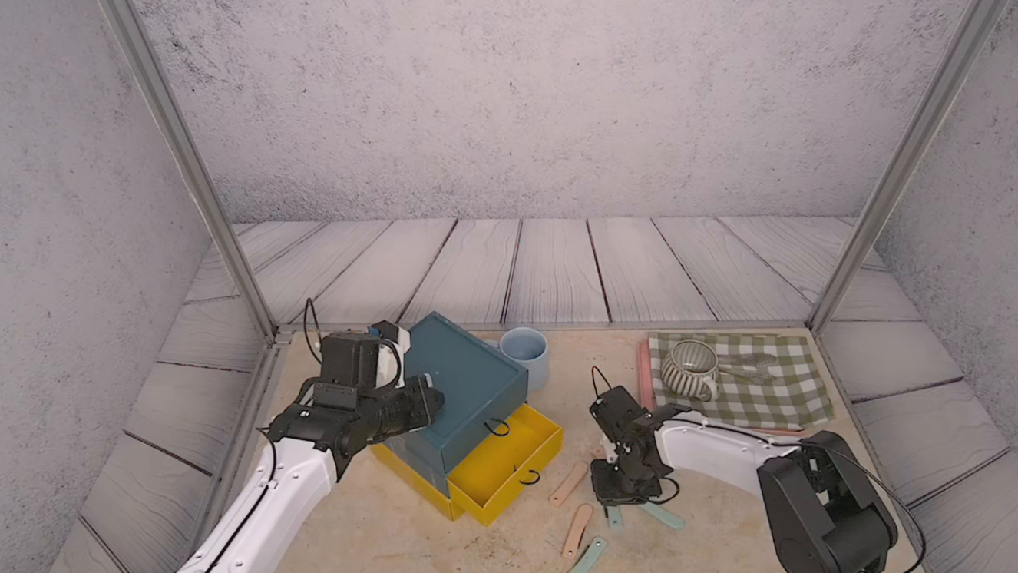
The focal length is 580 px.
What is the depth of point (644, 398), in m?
1.10
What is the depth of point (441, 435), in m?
0.80
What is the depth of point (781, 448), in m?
0.57
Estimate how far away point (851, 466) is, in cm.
54.4
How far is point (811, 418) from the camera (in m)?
1.05
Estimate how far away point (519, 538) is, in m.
0.93
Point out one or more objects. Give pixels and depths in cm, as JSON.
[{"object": "yellow middle drawer", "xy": [502, 476], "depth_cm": 84.3}, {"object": "pink fruit knife", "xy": [581, 519], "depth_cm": 94.1}, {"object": "mint fruit knife", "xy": [599, 545], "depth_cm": 91.5}, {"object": "teal and yellow drawer cabinet", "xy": [471, 458], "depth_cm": 86.7}, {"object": "green checkered cloth", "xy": [767, 379], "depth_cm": 111.2}, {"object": "metal spoon", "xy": [761, 369], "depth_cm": 115.3}]
